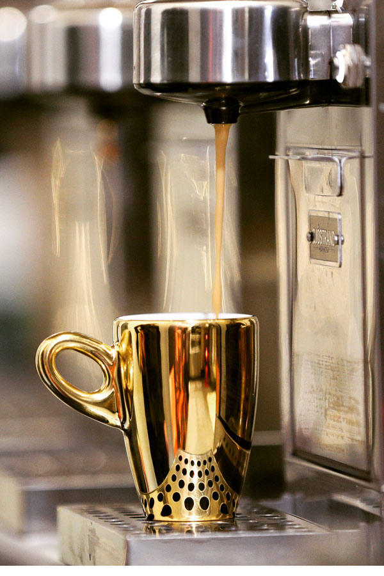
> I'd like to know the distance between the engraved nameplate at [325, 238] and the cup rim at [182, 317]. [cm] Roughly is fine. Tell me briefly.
Straight line: 8 centimeters.
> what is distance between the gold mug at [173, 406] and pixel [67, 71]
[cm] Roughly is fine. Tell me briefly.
Roughly 18 centimeters in a straight line.
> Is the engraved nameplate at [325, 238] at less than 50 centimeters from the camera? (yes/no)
No.
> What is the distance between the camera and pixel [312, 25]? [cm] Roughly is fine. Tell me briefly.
61 centimeters, roughly.
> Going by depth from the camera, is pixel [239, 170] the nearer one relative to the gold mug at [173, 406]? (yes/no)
No.
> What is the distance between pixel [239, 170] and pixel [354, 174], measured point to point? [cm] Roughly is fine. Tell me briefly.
11 centimeters
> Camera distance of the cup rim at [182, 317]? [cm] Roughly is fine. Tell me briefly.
Somewhere near 67 centimeters.
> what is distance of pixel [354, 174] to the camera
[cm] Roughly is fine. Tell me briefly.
Close to 61 centimeters.
